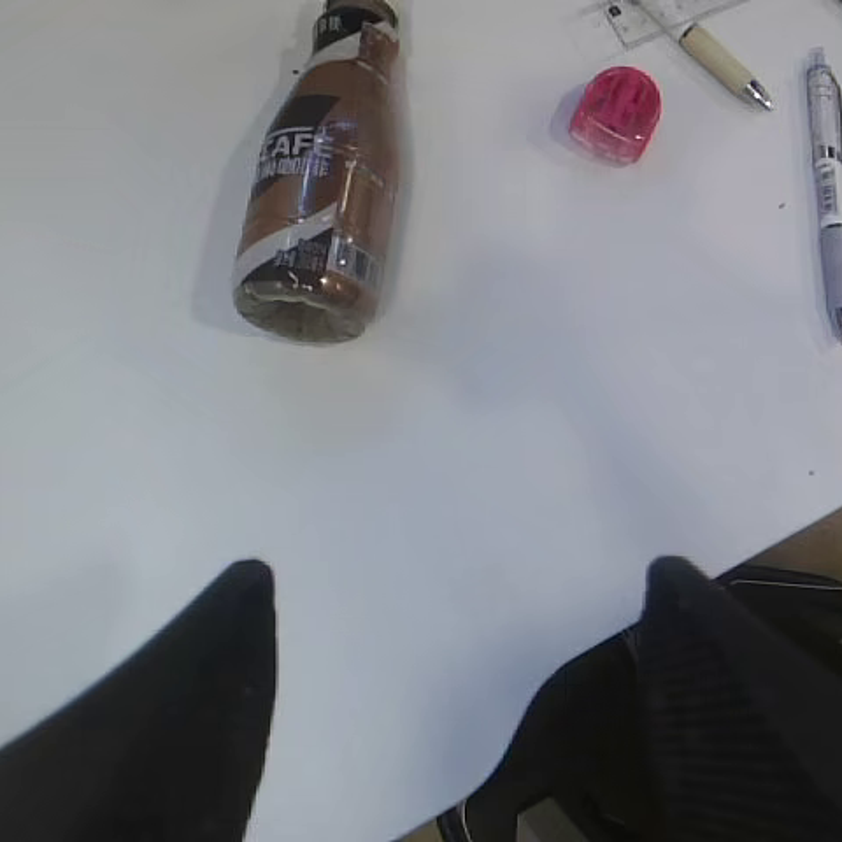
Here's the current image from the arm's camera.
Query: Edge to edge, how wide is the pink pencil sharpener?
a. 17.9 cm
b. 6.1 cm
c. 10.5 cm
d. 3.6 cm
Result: d.
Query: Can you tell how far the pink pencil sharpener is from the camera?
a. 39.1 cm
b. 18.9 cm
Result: a.
